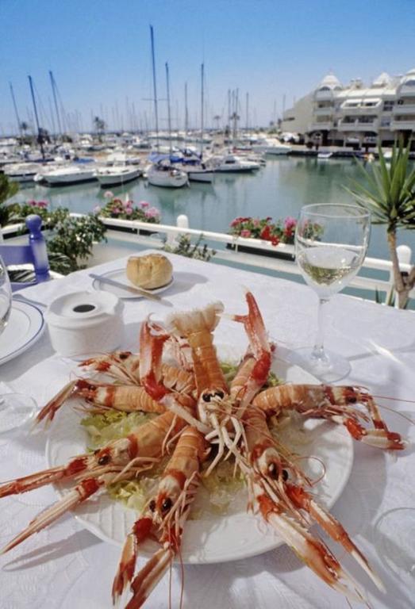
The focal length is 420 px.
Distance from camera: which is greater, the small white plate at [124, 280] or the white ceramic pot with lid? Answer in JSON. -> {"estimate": "small white plate"}
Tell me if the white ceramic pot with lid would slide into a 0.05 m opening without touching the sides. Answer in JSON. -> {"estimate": false}
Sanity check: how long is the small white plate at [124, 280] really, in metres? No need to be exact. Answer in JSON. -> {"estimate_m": 0.14}
